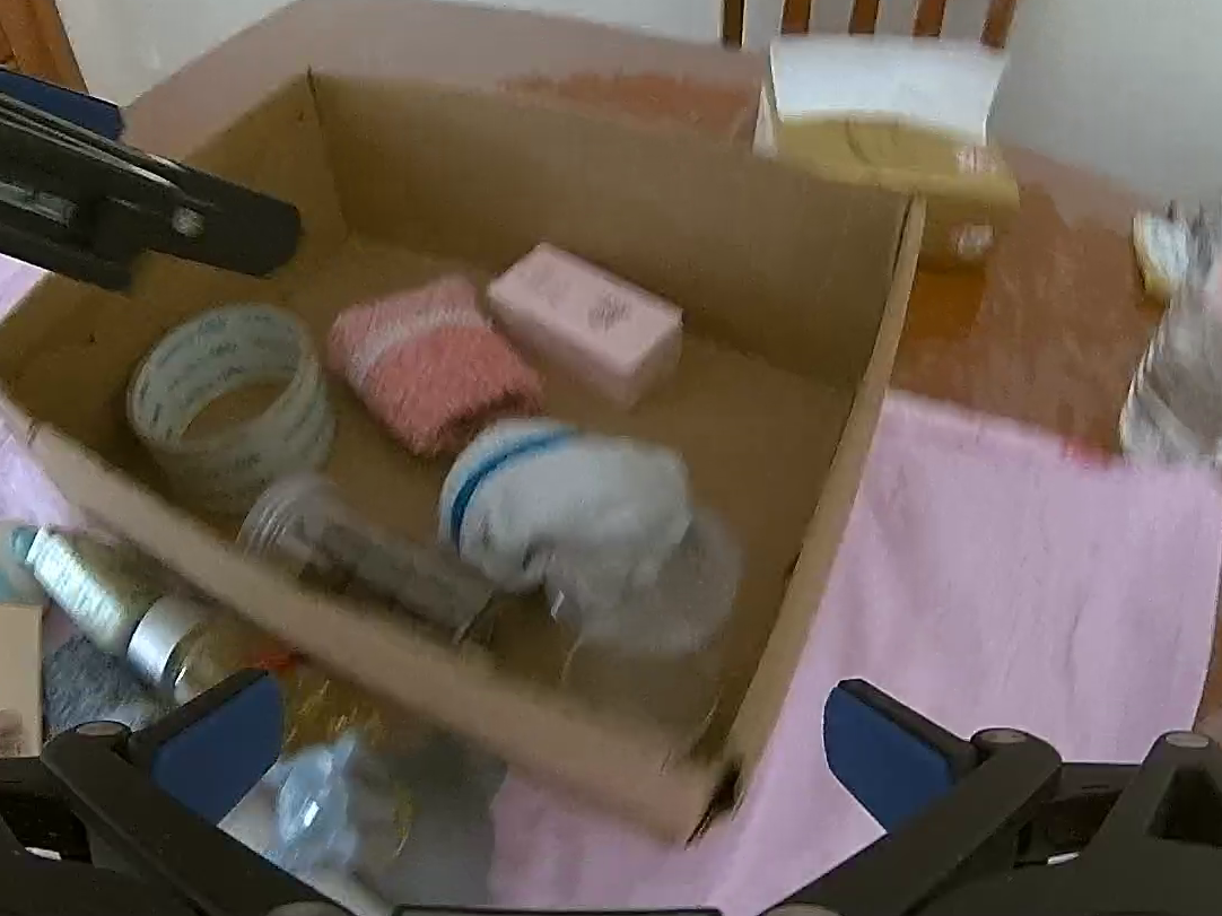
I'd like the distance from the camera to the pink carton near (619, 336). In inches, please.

The pink carton near (619, 336) sits about 13.6 in away.

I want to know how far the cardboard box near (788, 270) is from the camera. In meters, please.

Around 0.325 m.

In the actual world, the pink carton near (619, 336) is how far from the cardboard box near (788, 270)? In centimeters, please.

The distance is about 7.5 cm.

